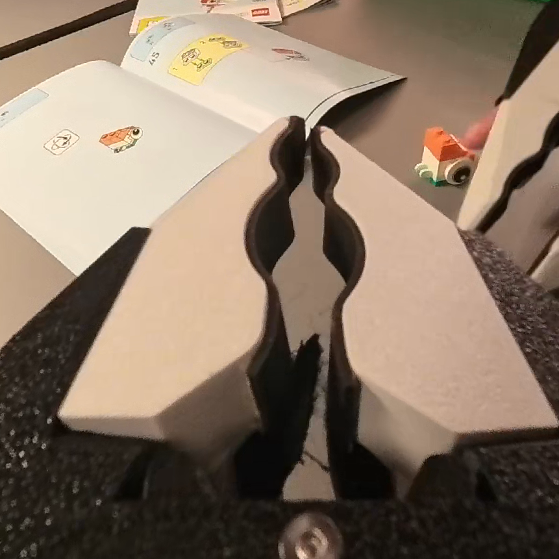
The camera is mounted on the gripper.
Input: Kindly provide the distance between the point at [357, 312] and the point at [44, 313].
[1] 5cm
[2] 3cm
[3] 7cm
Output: 1
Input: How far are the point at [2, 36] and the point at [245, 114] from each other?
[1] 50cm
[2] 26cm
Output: 2
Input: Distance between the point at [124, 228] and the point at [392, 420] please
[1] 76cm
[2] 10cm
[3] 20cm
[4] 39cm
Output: 3
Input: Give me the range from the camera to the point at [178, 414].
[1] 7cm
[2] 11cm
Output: 1
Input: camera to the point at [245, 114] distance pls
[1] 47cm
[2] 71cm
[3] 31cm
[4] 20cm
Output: 3
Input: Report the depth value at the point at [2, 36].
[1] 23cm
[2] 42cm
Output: 2
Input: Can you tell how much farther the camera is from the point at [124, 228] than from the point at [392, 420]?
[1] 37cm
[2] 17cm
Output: 2
